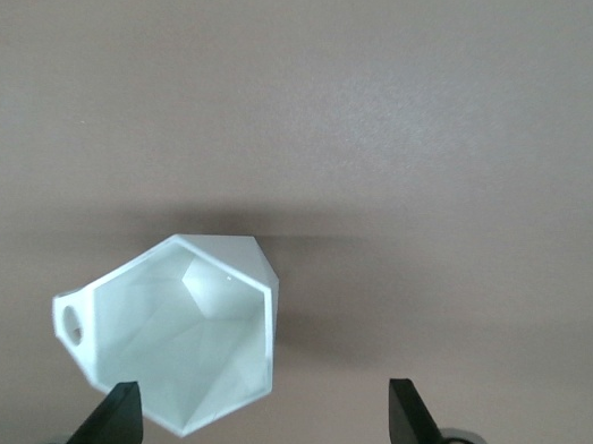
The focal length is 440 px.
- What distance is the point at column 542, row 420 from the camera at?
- 26.9 centimeters
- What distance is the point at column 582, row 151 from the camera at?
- 25.0 centimeters
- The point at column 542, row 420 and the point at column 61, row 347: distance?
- 31.2 centimeters
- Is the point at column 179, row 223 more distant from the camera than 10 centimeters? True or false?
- True
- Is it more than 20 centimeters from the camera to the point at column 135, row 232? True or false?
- True
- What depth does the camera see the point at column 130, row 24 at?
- 26.0 centimeters
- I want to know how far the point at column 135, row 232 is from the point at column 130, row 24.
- 12.5 centimeters
